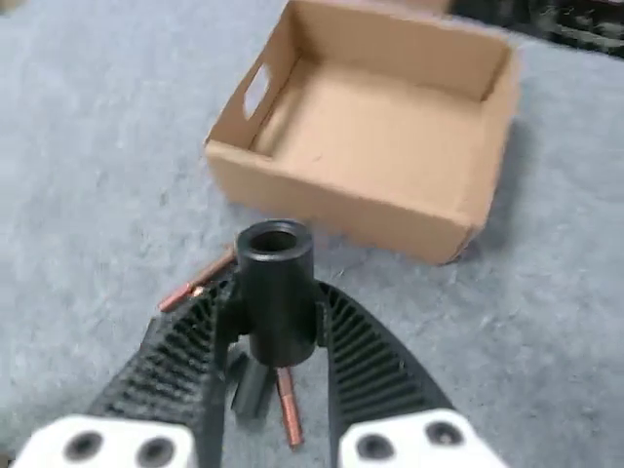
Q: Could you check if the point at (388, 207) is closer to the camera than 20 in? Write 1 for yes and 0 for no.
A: 1
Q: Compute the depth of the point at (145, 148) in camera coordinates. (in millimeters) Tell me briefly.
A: Looking through the camera, the point at (145, 148) is about 371 mm away.
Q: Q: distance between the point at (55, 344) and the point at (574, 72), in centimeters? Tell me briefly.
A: The distance separating the point at (55, 344) and the point at (574, 72) is roughly 46.5 cm.
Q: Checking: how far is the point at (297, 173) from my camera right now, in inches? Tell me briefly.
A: The distance from the camera to the point at (297, 173) is 11.0 in.
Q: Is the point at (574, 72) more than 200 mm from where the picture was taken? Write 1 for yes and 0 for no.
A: 1
